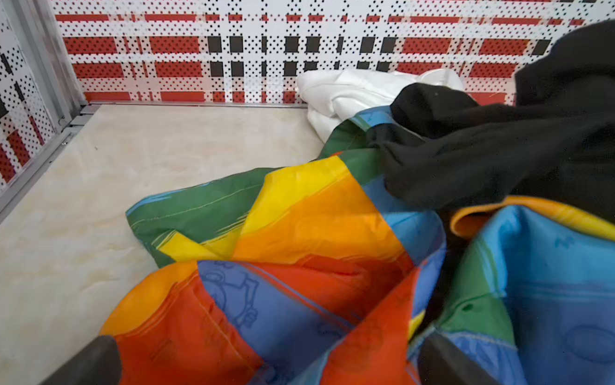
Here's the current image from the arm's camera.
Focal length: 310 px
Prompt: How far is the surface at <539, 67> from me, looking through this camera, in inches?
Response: 7

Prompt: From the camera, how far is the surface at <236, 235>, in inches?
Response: 10

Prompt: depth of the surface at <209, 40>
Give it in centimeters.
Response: 42

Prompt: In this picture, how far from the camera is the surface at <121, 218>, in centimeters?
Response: 26

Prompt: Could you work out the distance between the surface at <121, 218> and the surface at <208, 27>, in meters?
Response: 0.28

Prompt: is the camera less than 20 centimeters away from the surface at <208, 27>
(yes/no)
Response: No.

